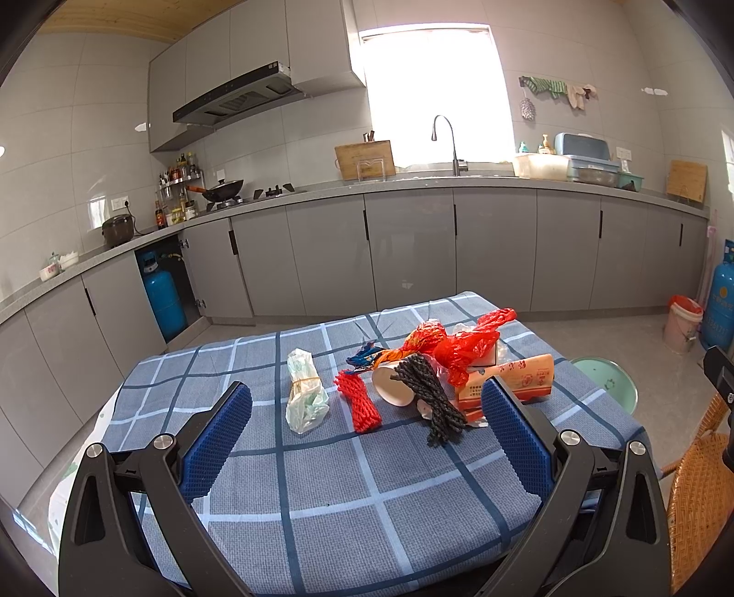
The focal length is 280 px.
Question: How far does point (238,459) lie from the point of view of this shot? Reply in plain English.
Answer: Measured from the camera, point (238,459) is 1.1 feet away.

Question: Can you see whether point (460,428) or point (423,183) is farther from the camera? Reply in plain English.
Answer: For point (460,428) versus point (423,183), the deeper object is point (423,183).

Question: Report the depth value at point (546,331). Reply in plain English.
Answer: In this image, the depth of point (546,331) is roughly 4.2 feet.

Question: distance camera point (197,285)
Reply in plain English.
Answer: In camera coordinates, point (197,285) has a depth of 5.8 feet.

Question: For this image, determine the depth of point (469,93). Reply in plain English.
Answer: Point (469,93) appears at a camera distance of 4.6 feet.

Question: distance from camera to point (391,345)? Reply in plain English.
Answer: Relative to the camera, point (391,345) sits at a depth of 1.8 feet.

